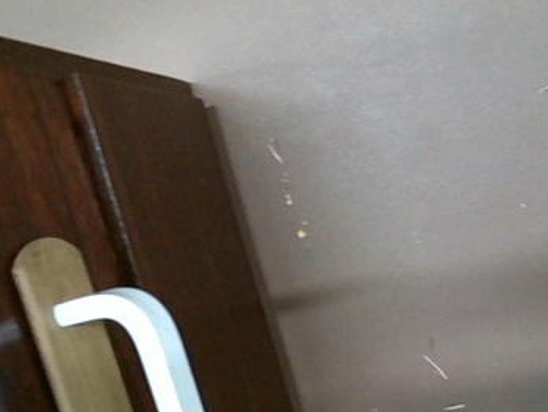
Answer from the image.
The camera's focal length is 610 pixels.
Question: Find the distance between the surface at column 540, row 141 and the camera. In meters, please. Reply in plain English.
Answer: In camera coordinates, the surface at column 540, row 141 has a depth of 0.281 m.

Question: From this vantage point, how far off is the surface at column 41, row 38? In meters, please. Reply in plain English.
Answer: The camera sees the surface at column 41, row 38 at a depth of 0.373 m.

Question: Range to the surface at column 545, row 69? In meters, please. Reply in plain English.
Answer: From where the picture was taken, the surface at column 545, row 69 is about 0.278 m away.

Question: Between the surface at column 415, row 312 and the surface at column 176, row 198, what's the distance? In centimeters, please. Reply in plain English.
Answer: As the crow flies, the surface at column 415, row 312 to the surface at column 176, row 198 is 13.4 cm.

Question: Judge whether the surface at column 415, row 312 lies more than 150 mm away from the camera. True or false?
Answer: True.

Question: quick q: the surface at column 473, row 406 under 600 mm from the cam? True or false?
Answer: True.

